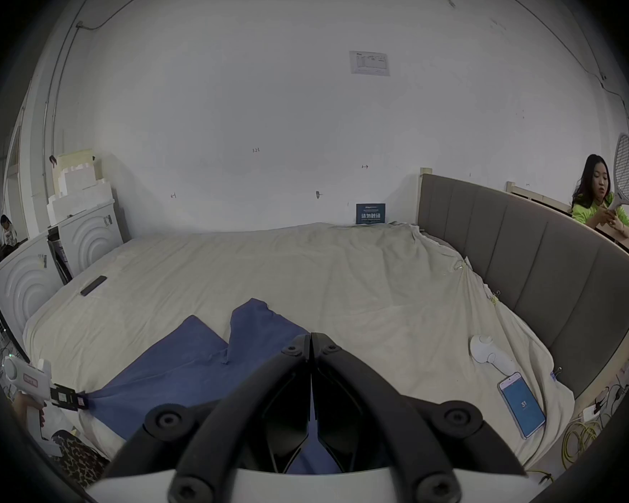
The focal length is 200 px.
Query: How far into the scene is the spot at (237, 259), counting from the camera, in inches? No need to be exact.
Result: 32in.
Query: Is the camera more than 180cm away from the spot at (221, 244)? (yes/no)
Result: No.
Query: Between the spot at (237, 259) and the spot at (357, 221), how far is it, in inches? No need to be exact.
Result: 29in.
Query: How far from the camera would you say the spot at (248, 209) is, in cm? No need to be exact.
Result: 118cm.
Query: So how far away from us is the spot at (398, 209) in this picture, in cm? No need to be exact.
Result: 116cm.
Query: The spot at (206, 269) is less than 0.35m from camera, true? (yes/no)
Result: No.
